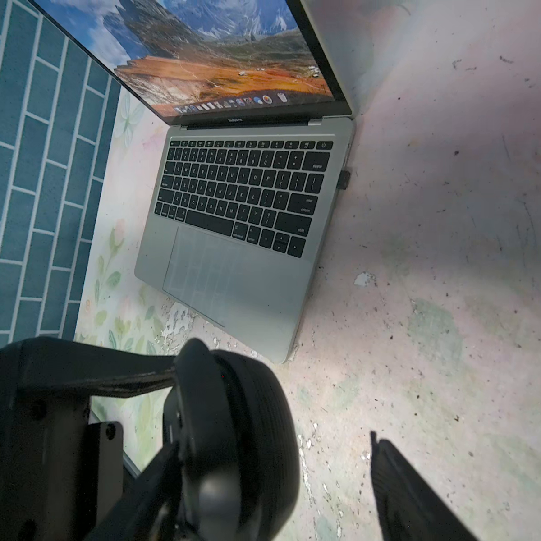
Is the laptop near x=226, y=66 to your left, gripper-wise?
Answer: yep
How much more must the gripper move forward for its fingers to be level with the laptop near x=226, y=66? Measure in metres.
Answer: 0.250
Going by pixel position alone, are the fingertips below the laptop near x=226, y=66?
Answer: yep
